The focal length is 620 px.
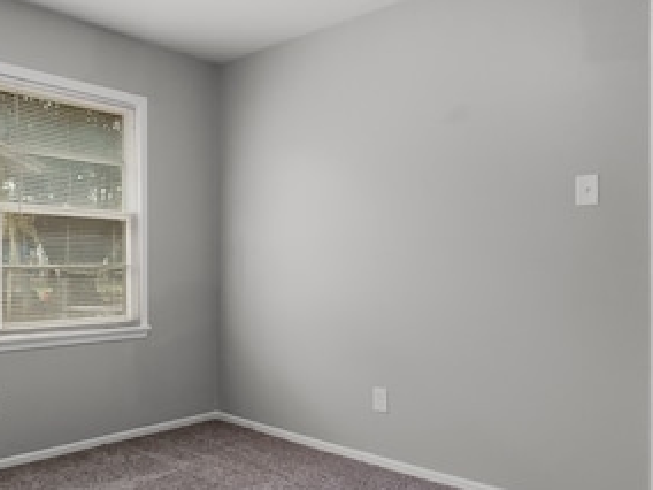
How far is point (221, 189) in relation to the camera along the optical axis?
4292 millimetres

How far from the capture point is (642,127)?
2.84 m

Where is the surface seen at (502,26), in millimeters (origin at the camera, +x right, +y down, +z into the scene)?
(773, -1019, 3210)

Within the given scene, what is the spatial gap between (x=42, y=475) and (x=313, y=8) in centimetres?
290

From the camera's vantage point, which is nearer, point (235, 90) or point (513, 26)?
point (513, 26)

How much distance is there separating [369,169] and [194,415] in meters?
1.99

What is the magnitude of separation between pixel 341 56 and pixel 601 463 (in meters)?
2.44

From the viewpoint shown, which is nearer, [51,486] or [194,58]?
[51,486]

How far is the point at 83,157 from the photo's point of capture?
3537 millimetres

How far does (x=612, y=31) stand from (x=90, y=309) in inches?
116

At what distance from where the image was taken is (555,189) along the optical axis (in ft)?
9.97

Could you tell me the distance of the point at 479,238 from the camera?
3.24 metres

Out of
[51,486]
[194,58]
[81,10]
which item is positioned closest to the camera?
[51,486]

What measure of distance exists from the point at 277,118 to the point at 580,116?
1.75 meters

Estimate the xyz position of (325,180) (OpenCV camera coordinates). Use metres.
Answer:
(-0.05, -0.38, 3.78)

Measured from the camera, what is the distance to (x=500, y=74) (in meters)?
3.20

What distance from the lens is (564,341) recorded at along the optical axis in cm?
299

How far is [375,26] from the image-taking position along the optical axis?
143 inches

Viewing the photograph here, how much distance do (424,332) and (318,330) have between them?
67 centimetres

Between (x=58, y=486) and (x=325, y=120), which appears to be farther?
(x=325, y=120)

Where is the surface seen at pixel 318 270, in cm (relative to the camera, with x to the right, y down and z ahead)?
(-9, 16, 379)

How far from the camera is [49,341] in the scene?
10.5ft

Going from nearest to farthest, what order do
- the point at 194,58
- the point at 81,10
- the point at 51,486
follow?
the point at 51,486
the point at 81,10
the point at 194,58
